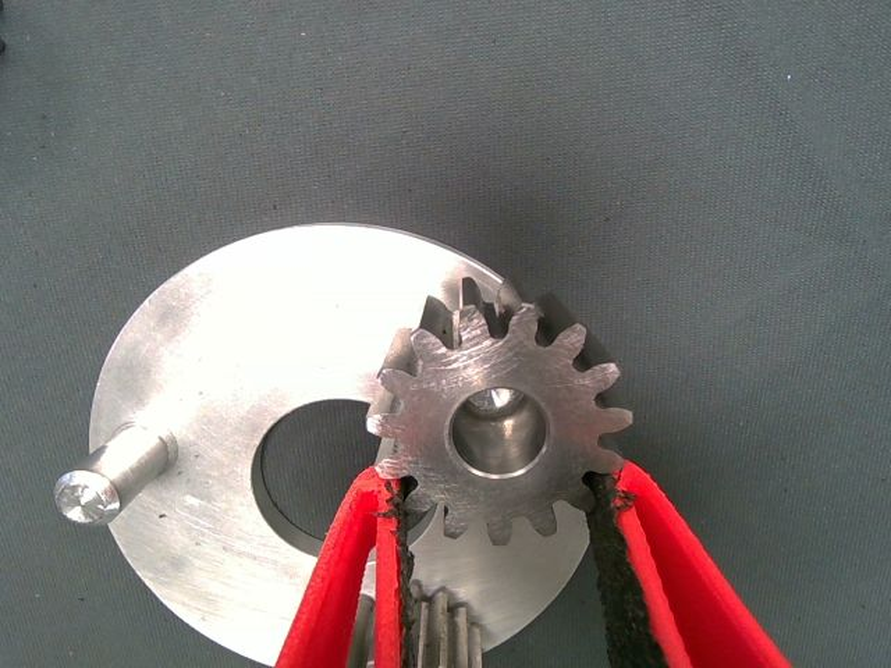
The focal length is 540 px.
From the camera, how far is the bare pin? (in cm) Round it. Answer: 12 cm
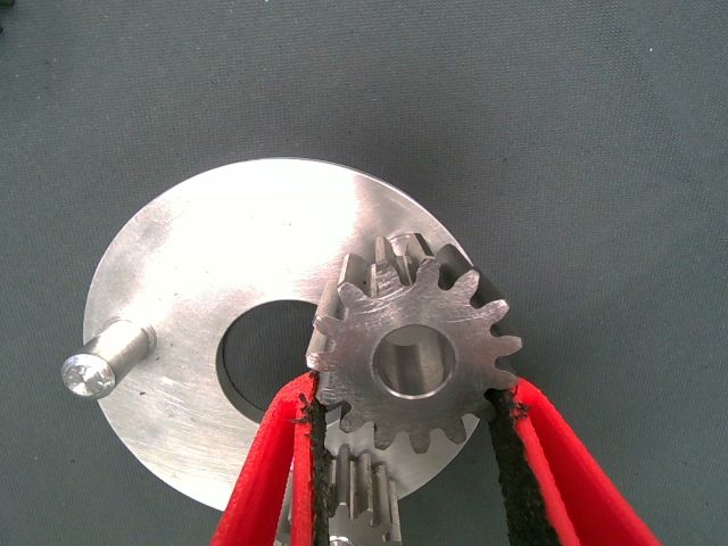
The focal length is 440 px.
From the camera, how far is the bare pin? (in cm) Round it. Answer: 12 cm
